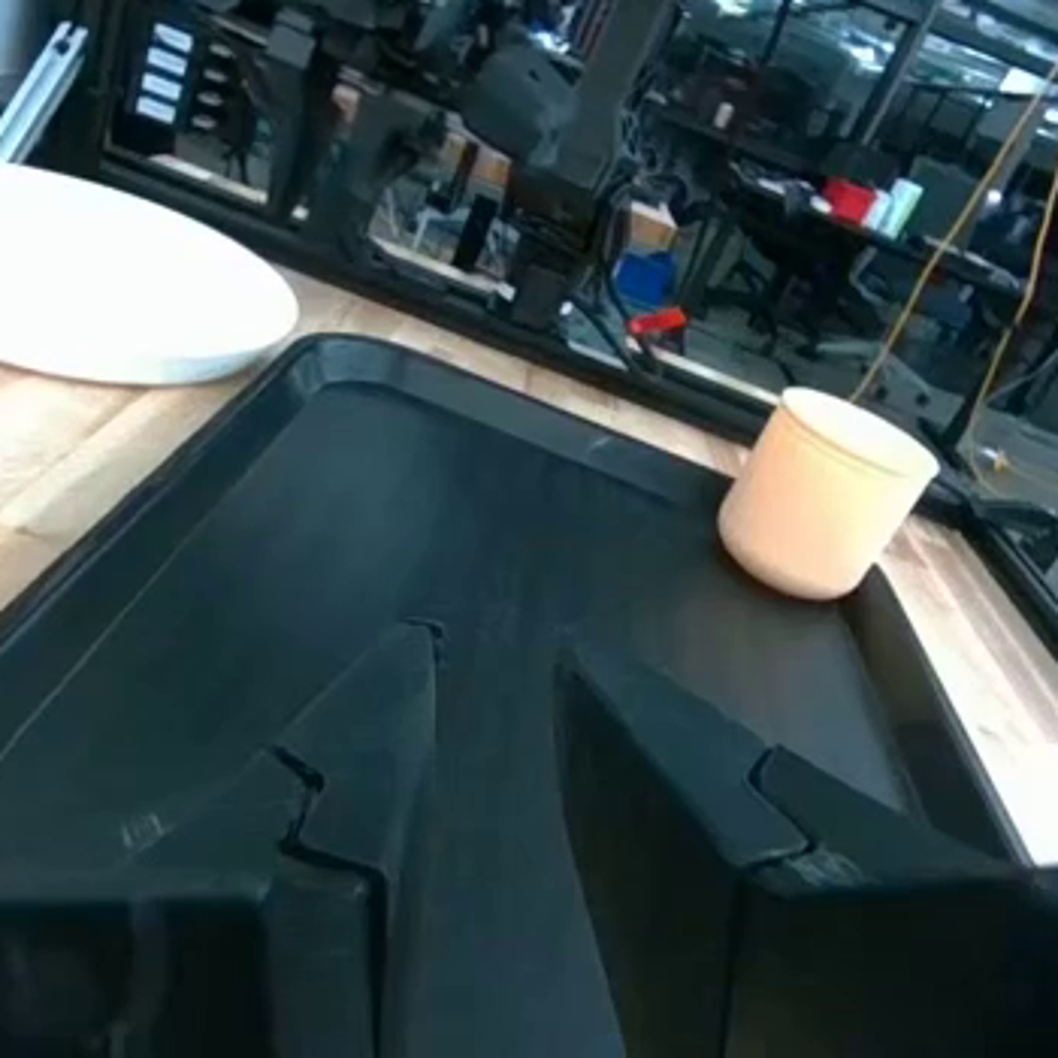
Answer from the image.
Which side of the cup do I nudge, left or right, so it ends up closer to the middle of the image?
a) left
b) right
b) right

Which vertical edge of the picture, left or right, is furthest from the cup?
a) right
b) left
b) left

